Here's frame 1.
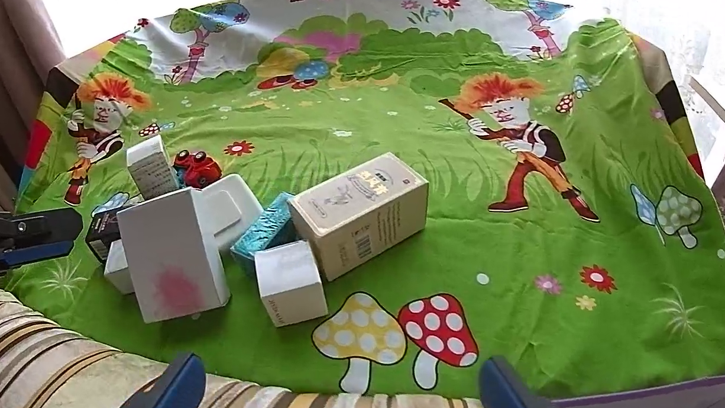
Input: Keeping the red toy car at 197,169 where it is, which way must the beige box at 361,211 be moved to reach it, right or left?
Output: left
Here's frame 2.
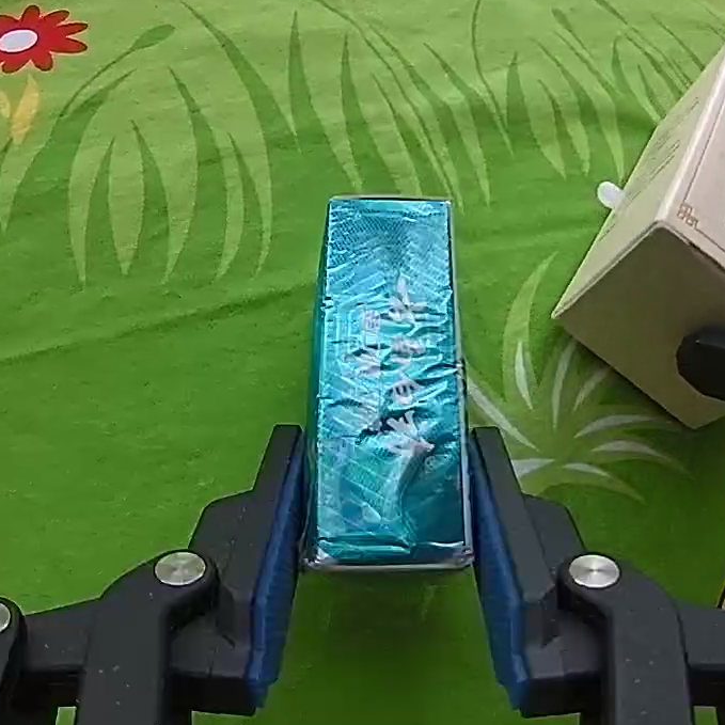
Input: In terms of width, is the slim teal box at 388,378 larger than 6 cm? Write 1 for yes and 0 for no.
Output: 0
